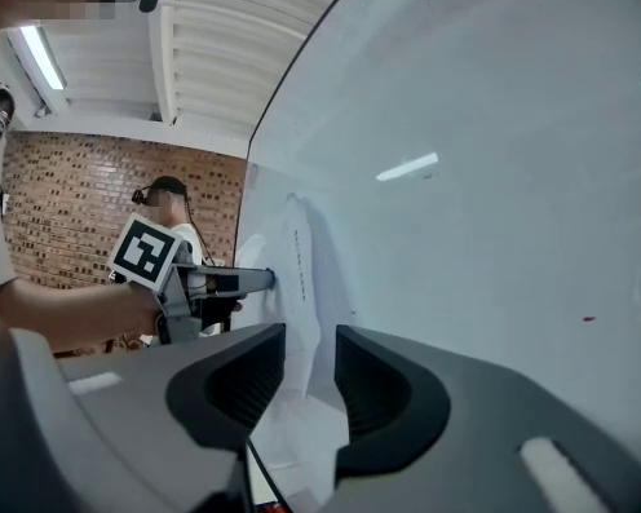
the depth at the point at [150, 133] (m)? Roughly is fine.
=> 1.2
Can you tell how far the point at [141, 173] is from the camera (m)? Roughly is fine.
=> 1.2
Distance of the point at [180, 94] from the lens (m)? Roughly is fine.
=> 1.2
